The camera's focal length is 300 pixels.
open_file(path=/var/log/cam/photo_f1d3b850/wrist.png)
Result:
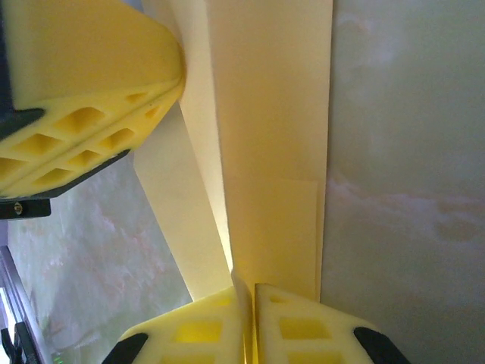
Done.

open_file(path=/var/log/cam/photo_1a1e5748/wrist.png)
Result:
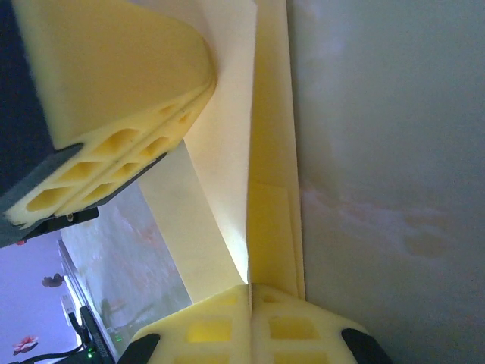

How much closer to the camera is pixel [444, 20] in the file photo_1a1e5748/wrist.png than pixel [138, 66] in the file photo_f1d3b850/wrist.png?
26 mm

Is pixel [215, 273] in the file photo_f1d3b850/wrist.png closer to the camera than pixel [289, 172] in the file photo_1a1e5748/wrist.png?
no

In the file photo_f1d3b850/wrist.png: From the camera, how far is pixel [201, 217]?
118 mm

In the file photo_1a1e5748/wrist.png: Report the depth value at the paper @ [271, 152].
77 mm

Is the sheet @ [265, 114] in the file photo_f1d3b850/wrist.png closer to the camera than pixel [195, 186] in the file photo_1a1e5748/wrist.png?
yes

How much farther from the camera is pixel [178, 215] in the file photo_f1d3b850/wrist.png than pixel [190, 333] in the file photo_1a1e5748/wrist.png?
60 mm

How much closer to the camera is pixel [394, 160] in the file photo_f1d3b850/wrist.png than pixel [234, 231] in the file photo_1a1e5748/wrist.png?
28 mm

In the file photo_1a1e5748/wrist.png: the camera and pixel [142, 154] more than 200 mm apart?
no

